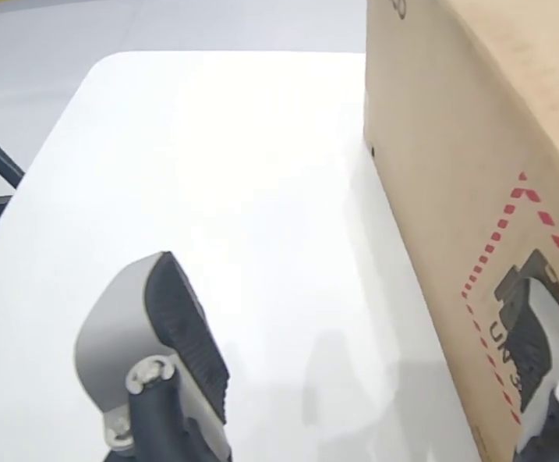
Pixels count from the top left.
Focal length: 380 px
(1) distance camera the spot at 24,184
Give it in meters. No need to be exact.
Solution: 0.35 m.
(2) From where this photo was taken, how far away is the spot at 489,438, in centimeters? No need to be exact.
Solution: 16 cm.
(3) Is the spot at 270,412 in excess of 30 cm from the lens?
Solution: No.
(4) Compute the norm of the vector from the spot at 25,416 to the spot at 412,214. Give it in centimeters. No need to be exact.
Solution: 26 cm.
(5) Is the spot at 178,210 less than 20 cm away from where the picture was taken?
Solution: No.
